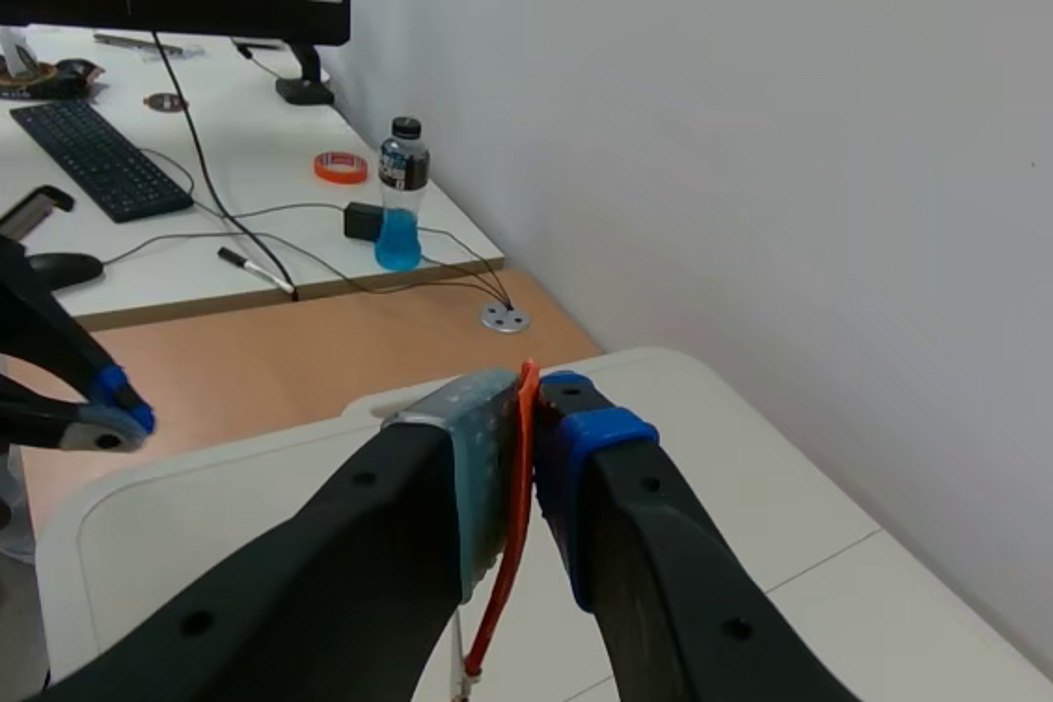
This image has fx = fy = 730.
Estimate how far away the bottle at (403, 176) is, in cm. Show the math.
Physical size: about 22.2 cm
Opposite edges: (399, 269), (406, 119)
Size in pixels = sqrt((406 - 399)^2 + (269 - 119)^2) = 150 px
Depth = focal length * physical size / size in pixels = 730 * 22.2 / 150 = 108.0 cm
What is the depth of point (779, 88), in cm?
72.4
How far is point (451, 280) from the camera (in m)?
1.129
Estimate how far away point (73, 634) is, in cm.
38.4
